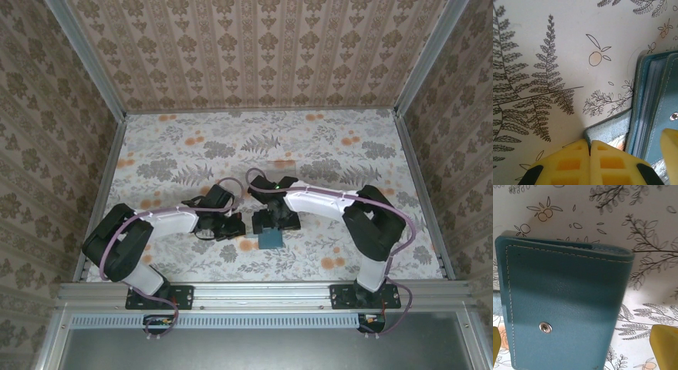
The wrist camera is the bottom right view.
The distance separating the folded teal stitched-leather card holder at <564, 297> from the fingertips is 0.024 m.
